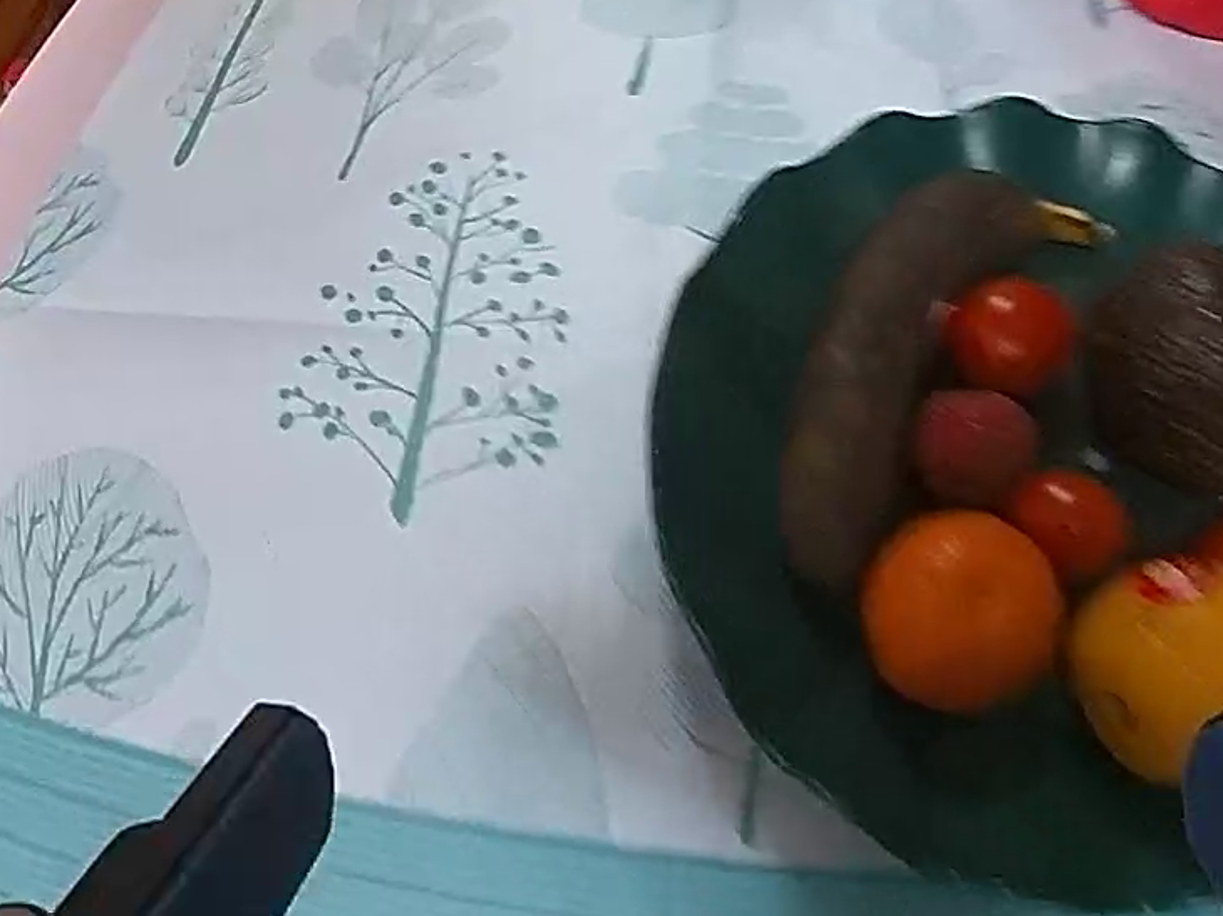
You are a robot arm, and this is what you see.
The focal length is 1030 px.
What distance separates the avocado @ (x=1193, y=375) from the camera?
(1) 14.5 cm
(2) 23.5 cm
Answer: (2)
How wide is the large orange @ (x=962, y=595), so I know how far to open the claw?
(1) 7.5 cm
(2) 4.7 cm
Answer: (2)
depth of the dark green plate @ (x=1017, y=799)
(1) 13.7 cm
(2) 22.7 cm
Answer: (2)
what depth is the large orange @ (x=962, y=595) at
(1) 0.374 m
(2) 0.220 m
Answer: (2)
